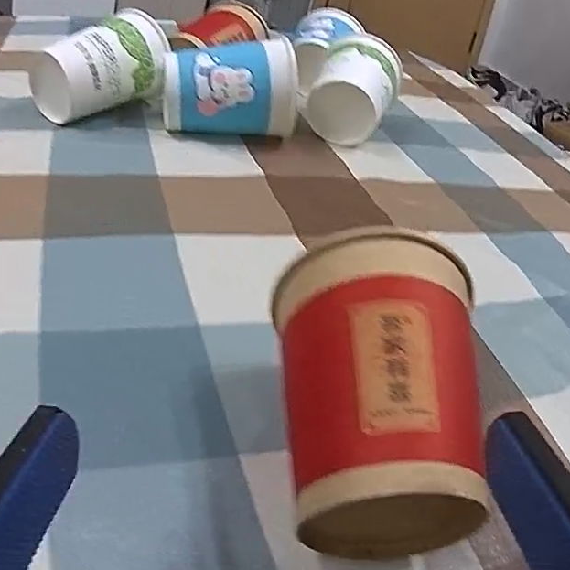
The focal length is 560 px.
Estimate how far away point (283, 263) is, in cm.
27.9
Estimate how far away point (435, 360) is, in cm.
13.9
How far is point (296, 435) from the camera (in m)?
0.144
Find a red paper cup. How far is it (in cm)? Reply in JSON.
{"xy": [373, 314], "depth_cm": 14.8}
